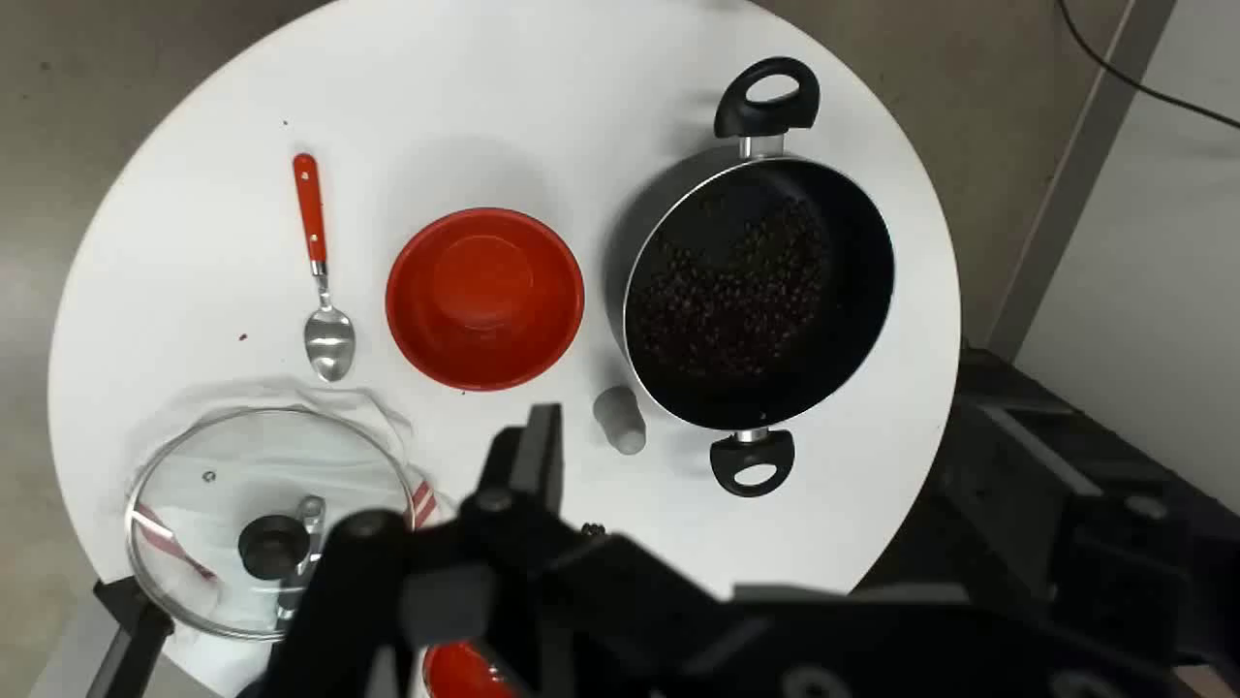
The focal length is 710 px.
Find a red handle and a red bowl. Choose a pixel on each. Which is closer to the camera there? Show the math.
Red handle: pixel (303, 163), depth ≈ 55.5 cm
Red bowl: pixel (484, 282), depth ≈ 63.3 cm
Comparison: 55.5 < 63.3
Closer: red handle
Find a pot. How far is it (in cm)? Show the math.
Position in the image: (751, 260)
Edges: (651, 183), (864, 359)
Size in the image = √((864 - 651)² + (359 - 183)²) = 276 px
Physical size ≈ 25.5 cm
Distance from the camera = focal length · physical size / size in the image = 710 · 25.5 / 276 = 65.6 cm
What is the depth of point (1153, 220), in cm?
142.4
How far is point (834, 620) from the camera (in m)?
0.092
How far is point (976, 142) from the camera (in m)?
1.555
